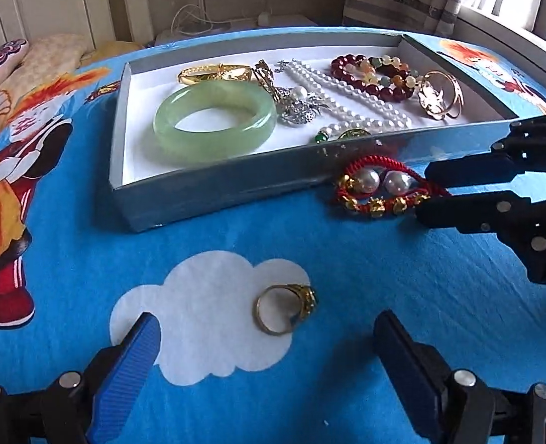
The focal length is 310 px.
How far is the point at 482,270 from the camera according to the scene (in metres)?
0.136

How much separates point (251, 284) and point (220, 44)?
0.222 metres

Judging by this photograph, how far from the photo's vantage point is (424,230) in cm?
15.2

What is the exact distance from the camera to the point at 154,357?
0.341 ft

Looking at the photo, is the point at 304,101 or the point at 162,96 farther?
the point at 162,96

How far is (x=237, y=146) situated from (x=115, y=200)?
75 millimetres

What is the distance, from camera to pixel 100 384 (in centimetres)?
6.6

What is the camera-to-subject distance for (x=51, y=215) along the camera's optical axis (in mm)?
156

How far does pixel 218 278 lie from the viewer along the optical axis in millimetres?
134

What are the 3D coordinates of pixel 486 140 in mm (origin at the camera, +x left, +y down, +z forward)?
(-162, -63, 189)

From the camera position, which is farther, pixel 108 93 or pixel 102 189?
pixel 108 93

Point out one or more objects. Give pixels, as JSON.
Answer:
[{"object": "ring", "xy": [284, 308]}]

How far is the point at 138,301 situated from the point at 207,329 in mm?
35

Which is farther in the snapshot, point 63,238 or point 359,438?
point 63,238

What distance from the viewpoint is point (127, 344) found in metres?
0.086

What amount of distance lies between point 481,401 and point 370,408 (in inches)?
2.11

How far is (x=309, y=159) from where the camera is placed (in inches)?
5.83

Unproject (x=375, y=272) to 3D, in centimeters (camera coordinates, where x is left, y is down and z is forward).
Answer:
(-4.7, 2.3, 13.6)
